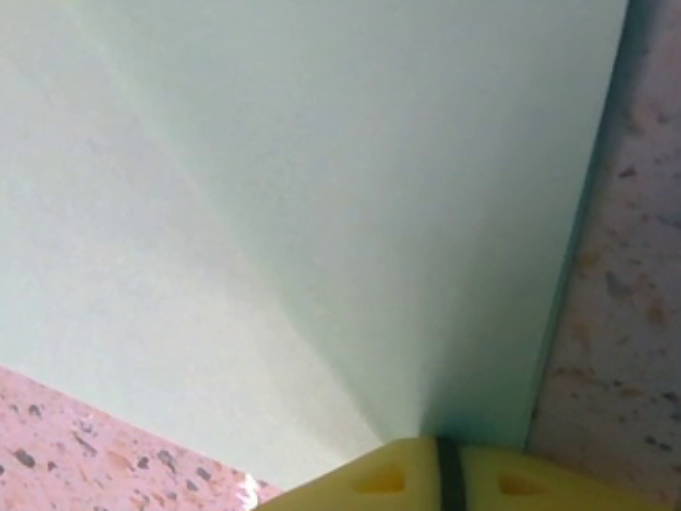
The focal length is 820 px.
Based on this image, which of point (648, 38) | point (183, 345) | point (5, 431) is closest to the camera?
point (648, 38)

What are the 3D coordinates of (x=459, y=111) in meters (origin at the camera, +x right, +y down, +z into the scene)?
(0.011, -0.013, 0.072)

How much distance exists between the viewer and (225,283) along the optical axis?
9.7 centimetres

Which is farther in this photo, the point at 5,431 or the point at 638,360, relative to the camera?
the point at 5,431

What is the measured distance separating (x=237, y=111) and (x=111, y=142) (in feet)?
0.060

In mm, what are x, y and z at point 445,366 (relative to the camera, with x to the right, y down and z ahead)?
(11, 12, 87)

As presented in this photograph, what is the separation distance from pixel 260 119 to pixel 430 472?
0.128 feet

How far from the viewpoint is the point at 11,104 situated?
99 millimetres

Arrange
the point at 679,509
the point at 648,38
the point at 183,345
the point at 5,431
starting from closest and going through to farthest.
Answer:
the point at 648,38 → the point at 679,509 → the point at 183,345 → the point at 5,431

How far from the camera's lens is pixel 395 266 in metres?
0.084

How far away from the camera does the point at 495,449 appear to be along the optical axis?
87mm

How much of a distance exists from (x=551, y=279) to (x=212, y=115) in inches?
1.51

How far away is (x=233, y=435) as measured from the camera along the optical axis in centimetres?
10.9

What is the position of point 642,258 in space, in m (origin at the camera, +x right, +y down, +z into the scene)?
(0.027, 0.000, 0.070)

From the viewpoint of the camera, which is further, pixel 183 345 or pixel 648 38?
pixel 183 345

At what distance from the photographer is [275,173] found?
85 millimetres

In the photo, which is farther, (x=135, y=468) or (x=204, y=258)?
(x=135, y=468)

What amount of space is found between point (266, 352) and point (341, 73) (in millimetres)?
37

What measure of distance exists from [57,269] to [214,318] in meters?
0.024

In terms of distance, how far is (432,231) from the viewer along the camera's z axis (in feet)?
0.261

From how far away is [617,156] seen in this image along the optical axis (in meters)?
0.067

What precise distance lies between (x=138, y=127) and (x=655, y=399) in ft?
0.200

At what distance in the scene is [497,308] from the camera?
80 mm
